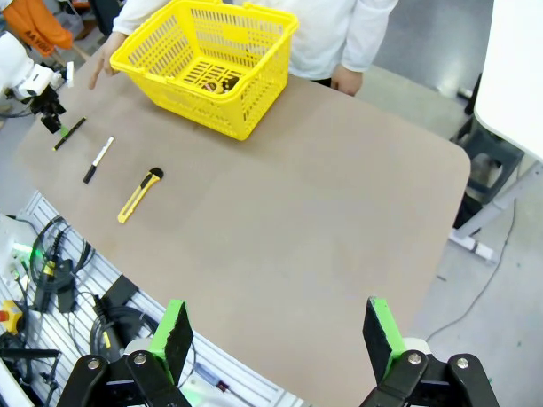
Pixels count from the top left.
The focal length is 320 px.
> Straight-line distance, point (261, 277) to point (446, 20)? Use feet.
About 8.5 ft, straight-line.
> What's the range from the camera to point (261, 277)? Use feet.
The depth is 1.9 ft.
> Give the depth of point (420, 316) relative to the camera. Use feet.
4.3 ft, roughly.
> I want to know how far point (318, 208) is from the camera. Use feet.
Looks like 2.0 ft.
